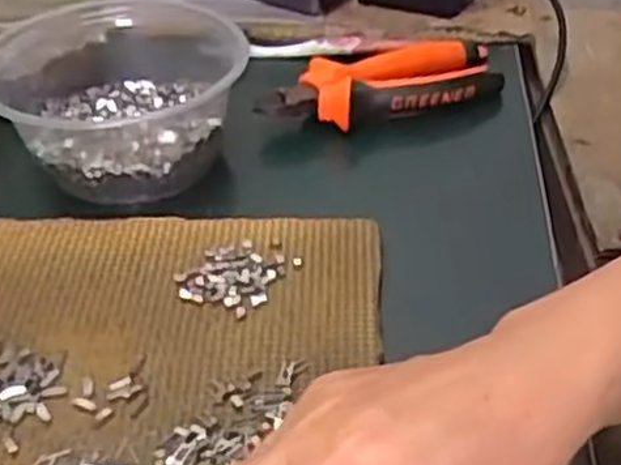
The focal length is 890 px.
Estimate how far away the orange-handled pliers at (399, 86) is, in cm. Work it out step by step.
Edges: (269, 110), (500, 75)
True span across the line of sight ≈ 14.2 cm
Apparent span = √((500 - 269)² + (110 - 75)²) = 234 px
Distance from the camera = focal length × true span / apparent span = 890 × 14.2 / 234 = 54.0 cm
